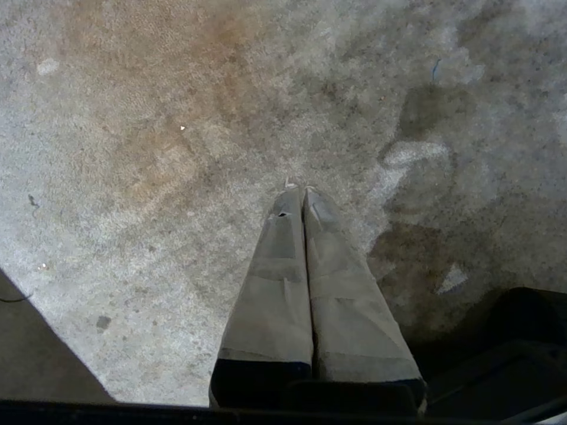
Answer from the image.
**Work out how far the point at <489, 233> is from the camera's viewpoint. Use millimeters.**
494 mm

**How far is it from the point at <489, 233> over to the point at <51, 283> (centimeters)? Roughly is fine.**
58 cm

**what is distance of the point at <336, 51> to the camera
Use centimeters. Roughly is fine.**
44 cm

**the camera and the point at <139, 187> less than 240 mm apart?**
No

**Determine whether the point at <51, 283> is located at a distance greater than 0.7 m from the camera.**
No

